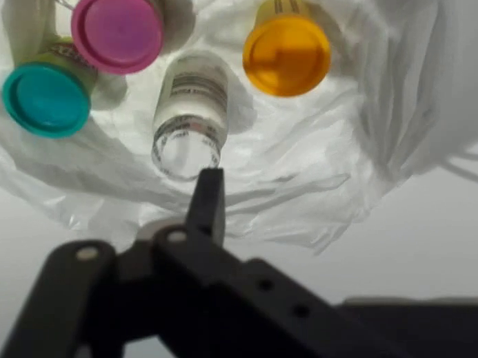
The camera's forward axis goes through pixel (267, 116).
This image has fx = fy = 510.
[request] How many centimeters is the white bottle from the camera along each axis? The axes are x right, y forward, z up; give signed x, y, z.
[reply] (-4.4, 30.1, 1.4)
